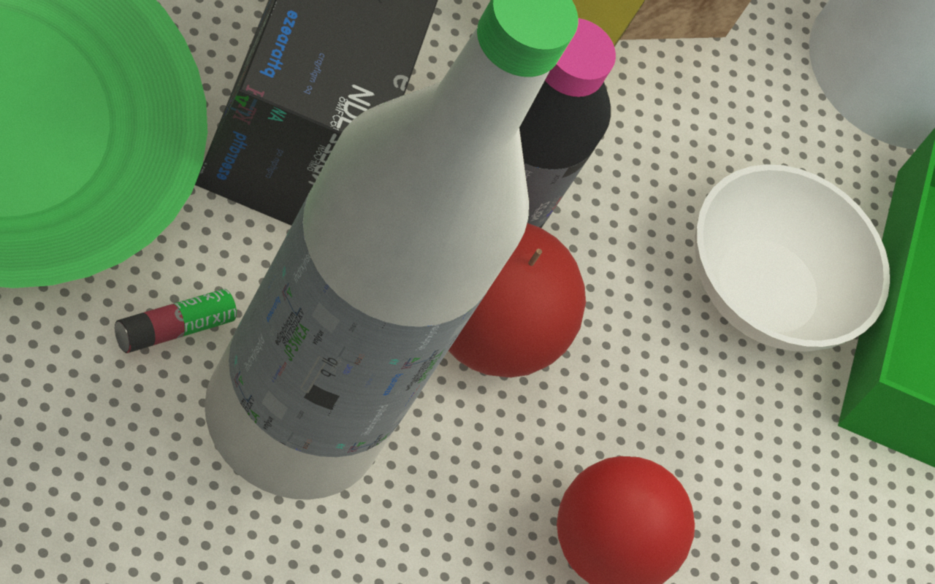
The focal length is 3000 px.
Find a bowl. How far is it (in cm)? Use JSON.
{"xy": [790, 258], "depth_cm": 136.2}
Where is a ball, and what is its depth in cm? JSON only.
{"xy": [625, 523], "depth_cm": 120.7}
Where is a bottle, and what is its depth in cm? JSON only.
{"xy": [385, 263], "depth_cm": 107.1}
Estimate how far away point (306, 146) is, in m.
1.239
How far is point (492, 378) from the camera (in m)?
1.284
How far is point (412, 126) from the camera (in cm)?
105.0
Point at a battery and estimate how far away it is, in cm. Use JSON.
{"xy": [175, 320], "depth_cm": 123.1}
